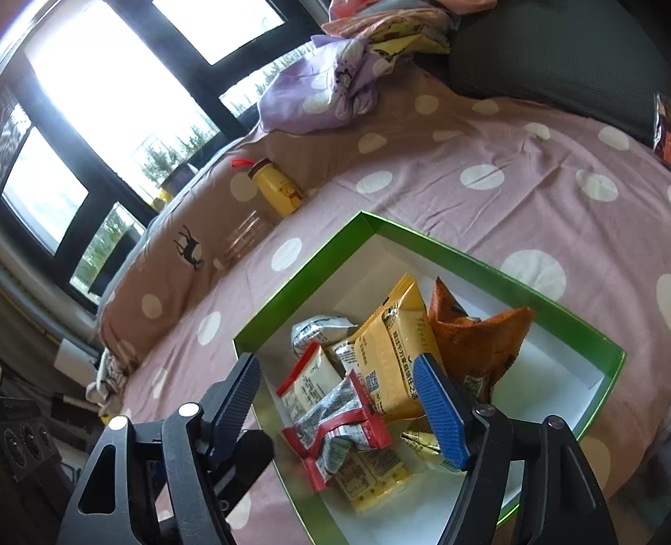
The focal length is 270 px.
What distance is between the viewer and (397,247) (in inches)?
10.80

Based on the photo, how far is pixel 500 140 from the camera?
1.152 ft

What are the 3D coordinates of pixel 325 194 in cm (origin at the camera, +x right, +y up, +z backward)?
(-2.0, 15.2, -50.9)

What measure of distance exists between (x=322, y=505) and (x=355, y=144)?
63.3cm

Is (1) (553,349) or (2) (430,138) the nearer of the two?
(1) (553,349)

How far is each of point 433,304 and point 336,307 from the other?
14.6 cm

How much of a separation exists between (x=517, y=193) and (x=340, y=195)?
0.994 ft

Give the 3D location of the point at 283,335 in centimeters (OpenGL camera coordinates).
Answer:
(-5.9, -7.1, -29.2)

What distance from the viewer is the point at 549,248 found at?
0.669 feet

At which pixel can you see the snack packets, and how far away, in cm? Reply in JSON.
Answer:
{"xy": [339, 406], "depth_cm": 17.1}

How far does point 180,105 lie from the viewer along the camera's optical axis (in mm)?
911

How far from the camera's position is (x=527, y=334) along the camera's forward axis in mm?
163

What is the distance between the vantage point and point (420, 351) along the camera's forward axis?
14.1 centimetres

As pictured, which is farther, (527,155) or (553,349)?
(527,155)

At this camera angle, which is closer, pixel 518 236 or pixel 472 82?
pixel 518 236

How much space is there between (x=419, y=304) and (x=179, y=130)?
1.345 meters

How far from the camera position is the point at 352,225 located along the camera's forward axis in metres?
0.280

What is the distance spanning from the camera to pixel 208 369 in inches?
15.05
